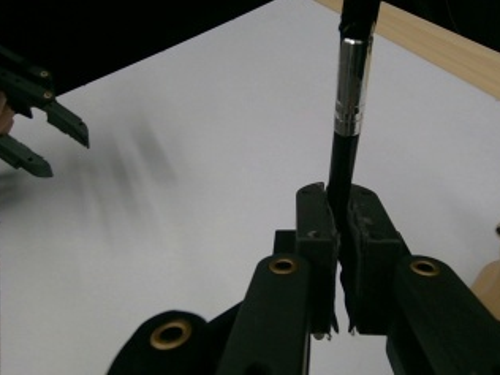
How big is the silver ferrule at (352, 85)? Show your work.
Actual size ≈ 2.2 cm
Edge pixels: (349, 135), (356, 39)
Size in the image = √((356 − 349)² + (135 − 39)²) = 96 px
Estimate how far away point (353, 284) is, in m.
0.083
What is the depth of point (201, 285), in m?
0.278
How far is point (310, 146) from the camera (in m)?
0.353
